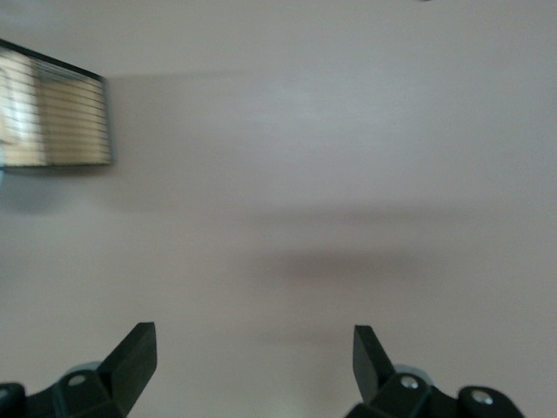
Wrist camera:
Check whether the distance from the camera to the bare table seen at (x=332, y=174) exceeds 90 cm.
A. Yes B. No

B. No

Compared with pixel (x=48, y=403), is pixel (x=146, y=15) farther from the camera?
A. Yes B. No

A. Yes

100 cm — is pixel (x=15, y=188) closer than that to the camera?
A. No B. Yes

B. Yes

